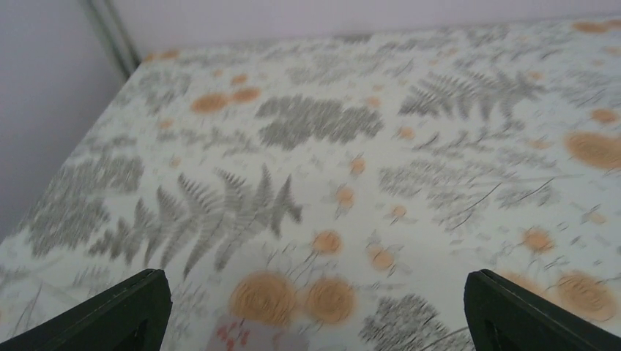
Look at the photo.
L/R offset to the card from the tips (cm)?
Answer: 4.3 centimeters to the left
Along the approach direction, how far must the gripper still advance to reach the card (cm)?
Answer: 5.1 centimeters
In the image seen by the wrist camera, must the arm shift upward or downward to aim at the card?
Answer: down
